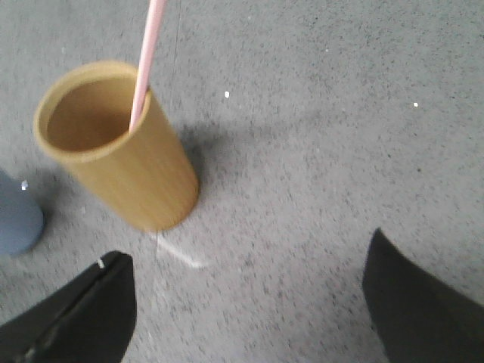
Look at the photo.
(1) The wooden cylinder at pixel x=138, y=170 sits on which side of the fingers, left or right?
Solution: left
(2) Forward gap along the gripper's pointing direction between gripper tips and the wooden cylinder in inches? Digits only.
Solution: 5.8
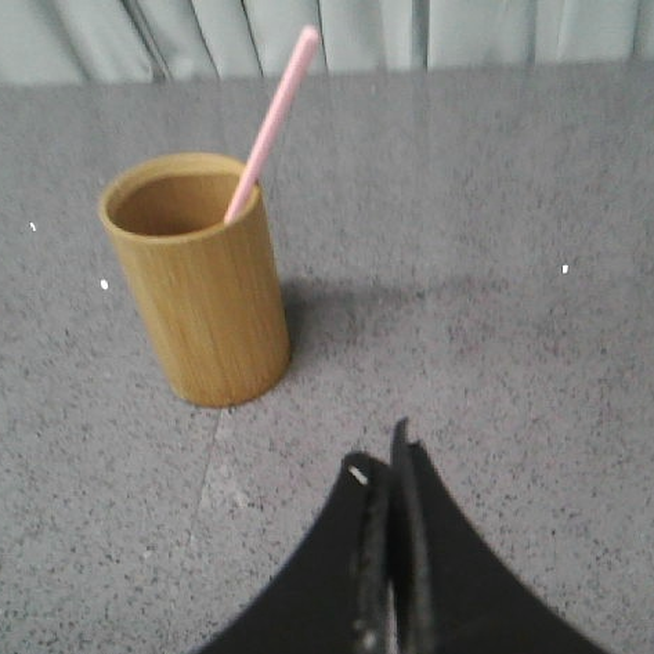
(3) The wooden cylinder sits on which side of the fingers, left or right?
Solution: left
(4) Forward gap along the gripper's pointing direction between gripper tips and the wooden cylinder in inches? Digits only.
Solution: 9.0
